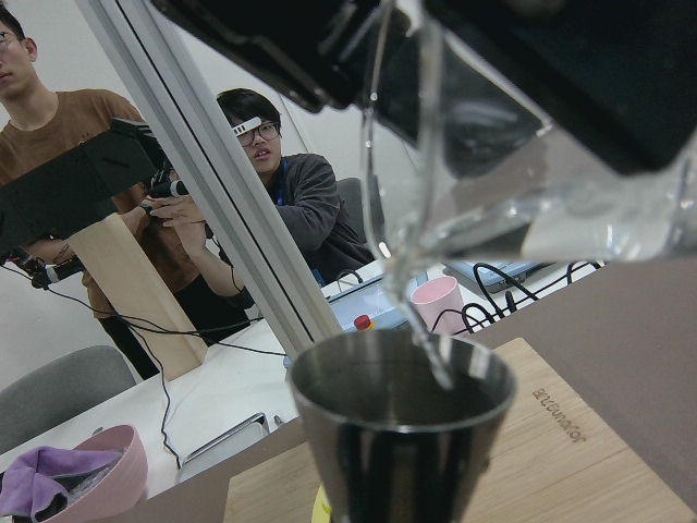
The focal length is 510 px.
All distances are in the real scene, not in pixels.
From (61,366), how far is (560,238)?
4.718 ft

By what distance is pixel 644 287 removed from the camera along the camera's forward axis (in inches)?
19.94

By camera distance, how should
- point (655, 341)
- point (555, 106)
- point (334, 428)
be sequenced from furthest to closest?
point (655, 341) > point (334, 428) > point (555, 106)

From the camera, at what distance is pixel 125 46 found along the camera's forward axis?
427mm

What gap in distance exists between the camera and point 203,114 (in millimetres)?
454

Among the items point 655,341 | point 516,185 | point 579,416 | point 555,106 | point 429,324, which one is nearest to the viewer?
point 555,106

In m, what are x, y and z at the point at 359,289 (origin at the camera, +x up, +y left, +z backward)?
(-0.052, -0.023, -1.061)

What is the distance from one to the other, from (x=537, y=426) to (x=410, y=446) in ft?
0.949

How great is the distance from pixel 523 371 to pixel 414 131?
35.9cm

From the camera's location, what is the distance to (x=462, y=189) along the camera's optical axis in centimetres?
13.6

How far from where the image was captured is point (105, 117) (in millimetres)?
1538

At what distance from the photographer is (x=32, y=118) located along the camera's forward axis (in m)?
1.492

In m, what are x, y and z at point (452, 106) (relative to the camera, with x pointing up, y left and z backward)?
(0.039, -0.025, -0.125)

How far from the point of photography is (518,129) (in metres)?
0.127

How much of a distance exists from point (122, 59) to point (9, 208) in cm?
79.5

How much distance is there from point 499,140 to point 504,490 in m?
0.303

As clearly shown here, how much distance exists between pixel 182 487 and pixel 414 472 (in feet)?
1.690

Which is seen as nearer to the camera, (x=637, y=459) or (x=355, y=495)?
(x=355, y=495)

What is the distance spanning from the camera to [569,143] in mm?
124

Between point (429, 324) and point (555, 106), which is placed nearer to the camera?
point (555, 106)

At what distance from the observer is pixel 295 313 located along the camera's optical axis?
0.517 meters

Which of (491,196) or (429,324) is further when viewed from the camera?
(429,324)

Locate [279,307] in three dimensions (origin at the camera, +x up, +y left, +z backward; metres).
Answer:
(-0.044, 0.071, -0.513)
